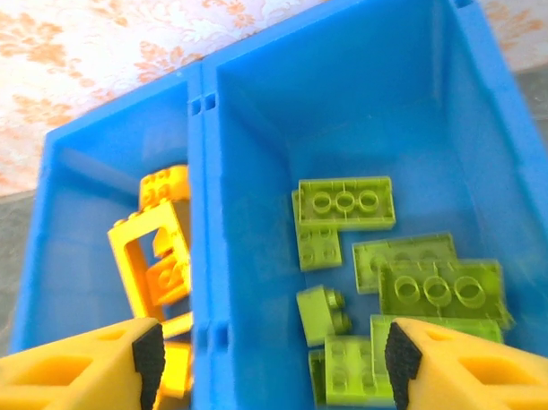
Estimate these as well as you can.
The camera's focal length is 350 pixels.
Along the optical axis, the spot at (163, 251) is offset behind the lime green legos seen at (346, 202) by 4.5 centimeters.
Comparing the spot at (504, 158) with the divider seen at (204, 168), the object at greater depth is the divider seen at (204, 168).
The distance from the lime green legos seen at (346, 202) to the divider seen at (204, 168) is 10.5 centimeters.
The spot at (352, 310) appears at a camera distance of 23.8 centimeters.
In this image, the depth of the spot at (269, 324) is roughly 19.1 centimeters.
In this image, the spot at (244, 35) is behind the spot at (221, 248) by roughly 5.6 centimeters.
